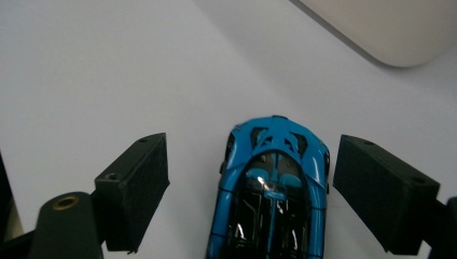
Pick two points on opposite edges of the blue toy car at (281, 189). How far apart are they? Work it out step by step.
Actual size ≈ 6.4 cm
Edge pixels: (219, 185), (327, 193)
Size in pixels = √((327 − 219)² + (193 − 185)²) = 108 px
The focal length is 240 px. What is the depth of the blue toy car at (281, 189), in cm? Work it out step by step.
Distance = focal length × actual size ÷ size in pixels = 240 × 6.4 ÷ 108 = 14.2 cm
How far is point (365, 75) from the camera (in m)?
0.20
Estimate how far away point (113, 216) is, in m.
0.07
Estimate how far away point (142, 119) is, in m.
0.19
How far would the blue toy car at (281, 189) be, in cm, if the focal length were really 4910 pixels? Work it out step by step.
Distance = focal length × actual size ÷ size in pixels = 4910 × 6.4 ÷ 108 = 291.0 cm
